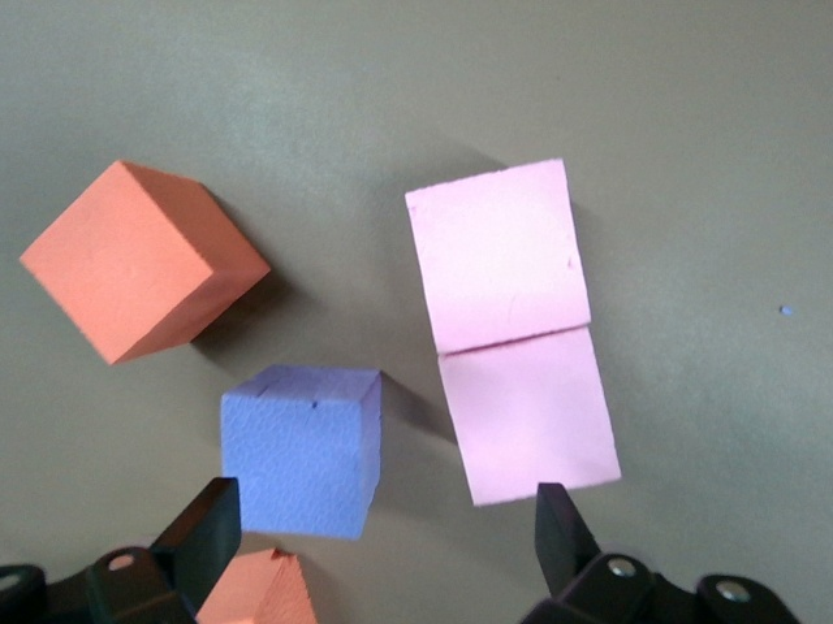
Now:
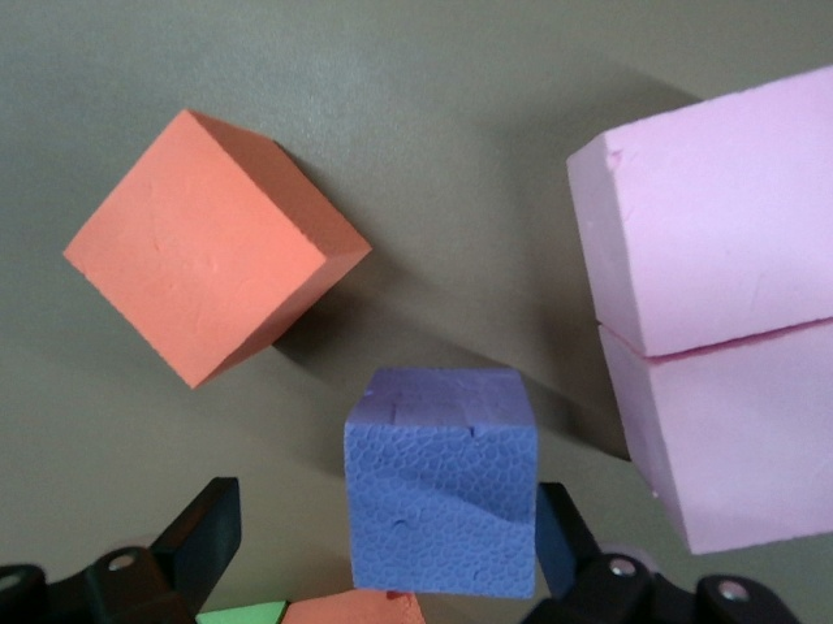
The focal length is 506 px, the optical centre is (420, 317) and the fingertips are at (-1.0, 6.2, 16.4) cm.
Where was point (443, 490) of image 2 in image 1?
[292, 450]
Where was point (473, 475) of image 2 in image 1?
[314, 438]
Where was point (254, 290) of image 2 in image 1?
[160, 292]
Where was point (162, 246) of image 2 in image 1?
[94, 257]
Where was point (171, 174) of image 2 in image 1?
[104, 205]
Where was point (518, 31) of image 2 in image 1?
[385, 113]
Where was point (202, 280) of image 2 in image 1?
[122, 283]
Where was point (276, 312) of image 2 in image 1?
[176, 310]
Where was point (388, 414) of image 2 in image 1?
[258, 391]
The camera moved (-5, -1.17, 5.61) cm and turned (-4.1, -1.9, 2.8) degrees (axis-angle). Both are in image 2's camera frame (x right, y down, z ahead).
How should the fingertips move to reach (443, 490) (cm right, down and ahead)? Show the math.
Same point in image 1: (292, 450)
Lens distortion: small
Without the rotation = (292, 450) rotated by (4.1, 1.9, -2.8) degrees = (317, 417)
Disparity in x = 317 - 443 = -126 px
Pixels from centre = 317 - 420 = -103 px
Depth = (focal length × move right - pixels from centre × move ahead) / disparity = (506 × (-5) - (-103) × 5.61) / (-126) = (-2530 - (-577.83)) / (-126) = -1952.17 / (-126) = 15.5 cm
Right of the camera = (x - centre x) × depth / focal length = (443 - 420) × 15.5 / 506 = 0.7 cm
Down from the camera = (y - centre y) × depth / focal length = (490 - 317) × 15.5 / 506 = 5.3 cm
Offset = (right, down, depth) - fingertips = (0.7, 5.3, 15.5) - (-1.0, 6.2, 16.4) = (1.7, -0.9, -0.9) cm
Between the fingers? yes
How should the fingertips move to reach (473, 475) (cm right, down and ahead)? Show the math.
Same point in image 1: (314, 438)
Lens distortion: small
Without the rotation = (314, 438) rotated by (4.1, 1.9, -2.8) degrees = (338, 404)
Disparity in x = 338 - 473 = -135 px
Pixels from centre = 338 - 420 = -82 px
Depth = (focal length × move right - pixels from centre × move ahead) / disparity = (506 × (-5) - (-82) × 5.61) / (-135) = (-2530 - (-460.02)) / (-135) = -2069.98 / (-135) = 15.3 cm
Right of the camera = (x - centre x) × depth / focal length = (473 - 420) × 15.3 / 506 = 1.6 cm
Down from the camera = (y - centre y) × depth / focal length = (475 - 317) × 15.3 / 506 = 4.8 cm
Offset = (right, down, depth) - fingertips = (1.6, 4.8, 15.3) - (-1.0, 6.2, 16.4) = (2.6, -1.4, -1.1) cm
Between the fingers? maybe
